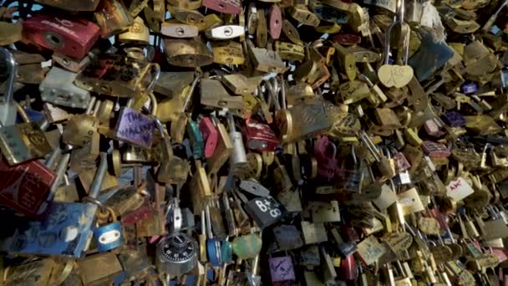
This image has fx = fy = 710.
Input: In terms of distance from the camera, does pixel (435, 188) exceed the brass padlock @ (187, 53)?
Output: Yes
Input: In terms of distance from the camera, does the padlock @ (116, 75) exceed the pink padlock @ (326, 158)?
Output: No
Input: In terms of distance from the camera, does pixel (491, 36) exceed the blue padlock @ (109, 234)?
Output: Yes
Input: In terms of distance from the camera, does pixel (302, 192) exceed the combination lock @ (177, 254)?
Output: Yes
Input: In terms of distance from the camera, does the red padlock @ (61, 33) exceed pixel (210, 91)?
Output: No
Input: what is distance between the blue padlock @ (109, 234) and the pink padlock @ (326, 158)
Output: ~26.0 centimetres
